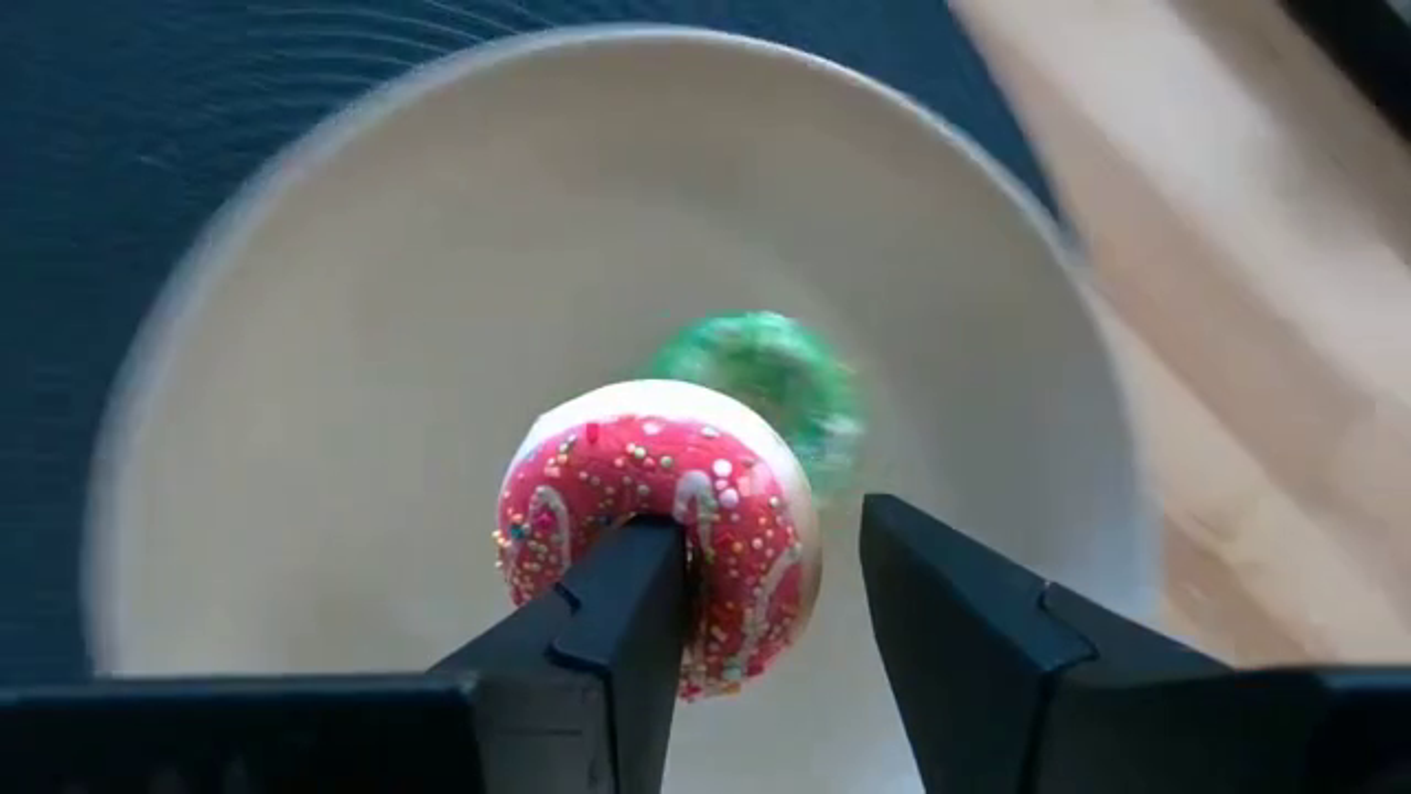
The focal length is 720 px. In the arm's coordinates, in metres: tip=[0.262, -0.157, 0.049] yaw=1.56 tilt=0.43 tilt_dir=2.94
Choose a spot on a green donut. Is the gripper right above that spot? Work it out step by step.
Green donut: pixel (759, 362)
Spot straight below the gripper: (786, 520)
Error right in the image ≈ 0.001 m
Error up in the image ≈ 0.029 m
Image right, in the arm's axes = (cos(yaw), sin(yaw)) = (cos(1.56), sin(1.56)) = (0.011, 1.000)
Image up, in the arm's axes = (-sin(yaw), cos(yaw)) = (-1.000, 0.011)
Move = error right × image right + error up × image up = 0.001 × (0.011, 1.000) + 0.029 × (-1.000, 0.011) = (-0.029, 0.001) m
Target = tip + move = (0.262, -0.157) + (-0.029, 0.001) = (0.233, -0.156) m
Distance to move = √((-0.029)² + 0.001²) = 0.029 m
Lined up (within 0.02 m)? 0.029 ≥ 0.02, so no
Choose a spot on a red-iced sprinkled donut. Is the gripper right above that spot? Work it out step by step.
Red-iced sprinkled donut: pixel (660, 477)
Spot straight below the gripper: (786, 520)
Error right in the image ≈ -0.020 m
Error up in the image ≈ 0.008 m
Image right, in the arm's axes = (cos(yaw), sin(yaw)) = (cos(1.56), sin(1.56)) = (0.011, 1.000)
Image up, in the arm's axes = (-sin(yaw), cos(yaw)) = (-1.000, 0.011)
Move = error right × image right + error up × image up = -0.020 × (0.011, 1.000) + 0.008 × (-1.000, 0.011) = (-0.008, -0.020) m
Target = tip + move = (0.262, -0.157) + (-0.008, -0.020) = (0.254, -0.177) m
Distance to move = √((-0.008)² + (-0.020)²) = 0.022 m
Lined up (within 0.02 m)? 0.022 ≥ 0.02, so no
